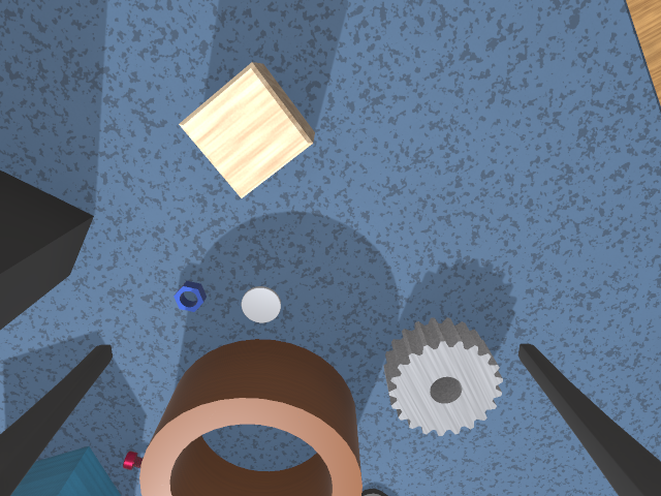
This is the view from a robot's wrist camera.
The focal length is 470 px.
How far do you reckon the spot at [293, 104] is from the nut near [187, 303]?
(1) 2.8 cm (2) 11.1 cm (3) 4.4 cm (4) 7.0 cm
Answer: 2
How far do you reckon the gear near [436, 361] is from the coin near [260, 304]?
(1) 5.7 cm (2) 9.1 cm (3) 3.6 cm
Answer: 2
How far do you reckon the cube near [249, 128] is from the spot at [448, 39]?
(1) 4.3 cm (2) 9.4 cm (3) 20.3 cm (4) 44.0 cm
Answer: 2
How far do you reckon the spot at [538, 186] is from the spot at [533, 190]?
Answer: 0.3 cm.
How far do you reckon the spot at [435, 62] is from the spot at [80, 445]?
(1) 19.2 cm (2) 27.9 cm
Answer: 2
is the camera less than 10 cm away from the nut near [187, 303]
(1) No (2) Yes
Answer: 1
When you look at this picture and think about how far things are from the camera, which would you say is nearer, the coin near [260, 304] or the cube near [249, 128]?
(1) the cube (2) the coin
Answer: 1
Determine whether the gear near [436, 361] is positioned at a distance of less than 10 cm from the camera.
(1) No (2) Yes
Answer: 1
